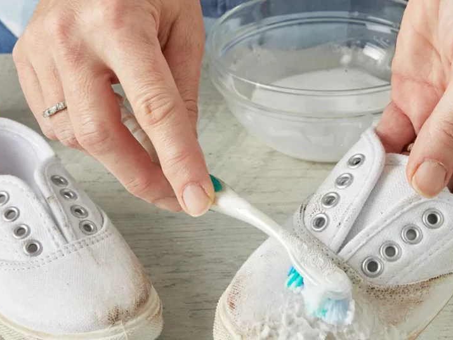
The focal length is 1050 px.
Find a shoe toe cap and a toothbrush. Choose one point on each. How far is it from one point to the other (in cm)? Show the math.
Shoe toe cap: pixel (65, 287), depth ≈ 50.2 cm
Toothbrush: pixel (301, 255), depth ≈ 46.8 cm
Difference across the image ≈ 11.2 cm
Depth difference = 50.2 - 46.8 = 3.4 cm
Straight-line distance = sqrt(difference across the image^2 + depth difference^2) = sqrt(11.2^2 + 3.4^2) = 11.7 cm
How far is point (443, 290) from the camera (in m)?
0.506
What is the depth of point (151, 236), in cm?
59.2
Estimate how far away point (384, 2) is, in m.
0.732
